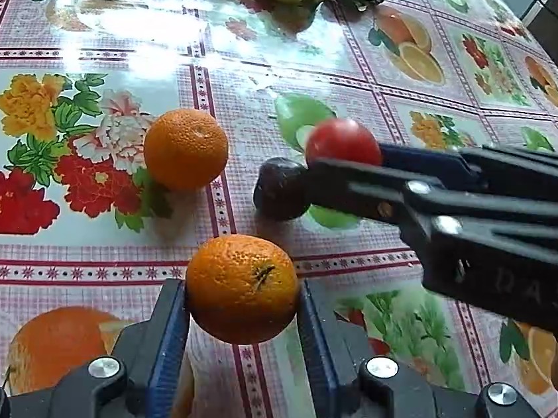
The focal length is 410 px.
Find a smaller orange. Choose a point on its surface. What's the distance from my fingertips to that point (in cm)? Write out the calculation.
Where the fingertips would meet: at (240, 291), depth ≈ 13.1 cm
Smaller orange: at (186, 146), depth ≈ 15.7 cm
Ahead = object depth - fingertip depth = 15.7 - 13.1 = 2.6 cm
Right of the fingertips ≈ -2.1 cm
Down from the fingertips ≈ -5.0 cm
Straight-line distance = √(ahead² + right² + down²) = √(2.6² + (-2.1)² + (-5.0)²) = 6.0 cm
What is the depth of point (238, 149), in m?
0.198
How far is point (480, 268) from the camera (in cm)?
8.2
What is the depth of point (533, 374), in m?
0.176
